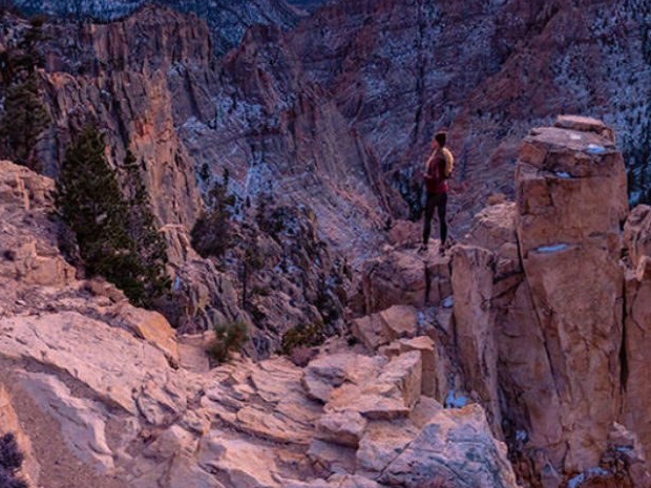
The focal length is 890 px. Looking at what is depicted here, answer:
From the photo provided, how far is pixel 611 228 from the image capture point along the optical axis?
20575 mm

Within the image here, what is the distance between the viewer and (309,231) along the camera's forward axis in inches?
2763

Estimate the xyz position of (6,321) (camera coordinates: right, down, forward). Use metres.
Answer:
(-5.00, 1.22, 13.98)

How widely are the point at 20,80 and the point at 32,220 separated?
96.0 ft

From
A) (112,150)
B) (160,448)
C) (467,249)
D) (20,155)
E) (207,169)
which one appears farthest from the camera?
(207,169)

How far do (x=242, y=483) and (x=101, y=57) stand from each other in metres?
72.5

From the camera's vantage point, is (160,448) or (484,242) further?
(484,242)

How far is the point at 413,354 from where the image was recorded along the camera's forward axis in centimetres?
1578

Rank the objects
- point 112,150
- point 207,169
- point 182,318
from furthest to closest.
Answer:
point 207,169 > point 112,150 > point 182,318

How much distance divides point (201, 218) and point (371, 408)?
154 feet

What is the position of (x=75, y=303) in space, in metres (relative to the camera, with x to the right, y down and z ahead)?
(-4.51, 1.08, 16.05)

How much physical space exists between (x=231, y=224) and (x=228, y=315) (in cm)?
2277

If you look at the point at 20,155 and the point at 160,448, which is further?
the point at 20,155

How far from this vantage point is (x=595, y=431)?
71.2 feet

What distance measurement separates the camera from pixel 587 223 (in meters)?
20.1

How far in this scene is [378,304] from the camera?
65.0ft

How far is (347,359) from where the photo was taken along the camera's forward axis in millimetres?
16132

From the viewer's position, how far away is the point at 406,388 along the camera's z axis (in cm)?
1450

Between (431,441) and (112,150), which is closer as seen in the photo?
(431,441)

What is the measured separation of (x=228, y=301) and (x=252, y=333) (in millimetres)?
2846

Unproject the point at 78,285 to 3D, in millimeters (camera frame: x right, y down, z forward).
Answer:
(-4903, 832, 17659)

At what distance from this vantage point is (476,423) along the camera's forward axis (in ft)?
41.3

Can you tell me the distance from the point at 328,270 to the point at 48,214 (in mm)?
44520
